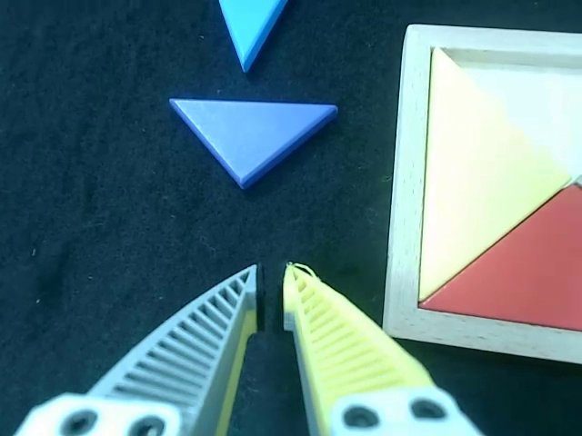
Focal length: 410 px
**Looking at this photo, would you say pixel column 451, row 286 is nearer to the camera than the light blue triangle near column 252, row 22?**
Yep

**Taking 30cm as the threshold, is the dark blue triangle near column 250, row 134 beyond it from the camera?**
Nope

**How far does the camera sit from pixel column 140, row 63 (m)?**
0.176m

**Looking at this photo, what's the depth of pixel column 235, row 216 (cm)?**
15.6cm

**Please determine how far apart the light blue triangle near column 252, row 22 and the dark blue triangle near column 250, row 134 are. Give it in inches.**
2.0in

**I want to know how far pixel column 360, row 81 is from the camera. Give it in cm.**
16.5cm

